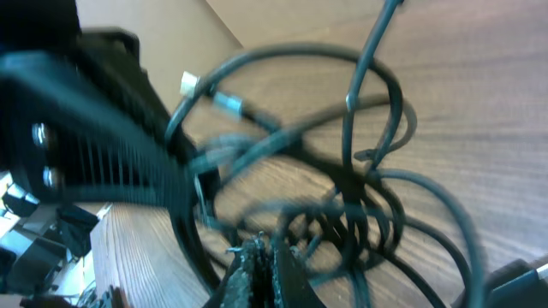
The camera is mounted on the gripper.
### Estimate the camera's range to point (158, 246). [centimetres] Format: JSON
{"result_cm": 55.8}

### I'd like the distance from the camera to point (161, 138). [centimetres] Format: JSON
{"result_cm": 11.0}

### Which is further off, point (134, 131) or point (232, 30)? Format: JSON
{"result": "point (232, 30)"}

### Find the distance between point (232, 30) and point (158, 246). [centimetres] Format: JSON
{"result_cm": 75.1}

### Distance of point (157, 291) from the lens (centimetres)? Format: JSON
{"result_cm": 47.6}

